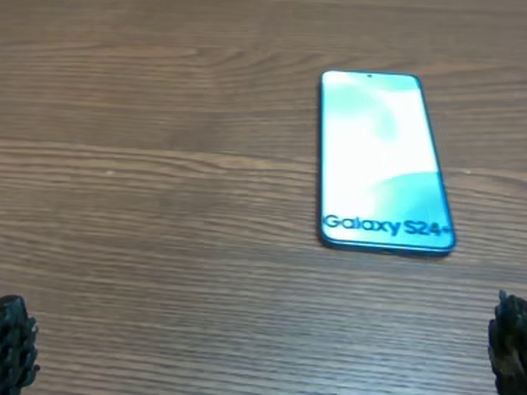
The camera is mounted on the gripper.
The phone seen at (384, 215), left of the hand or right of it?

Right

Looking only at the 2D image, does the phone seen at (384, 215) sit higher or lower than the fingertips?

Higher

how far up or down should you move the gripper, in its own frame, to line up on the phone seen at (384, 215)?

6.8 centimetres down

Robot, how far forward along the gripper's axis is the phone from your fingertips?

About 14.8 centimetres

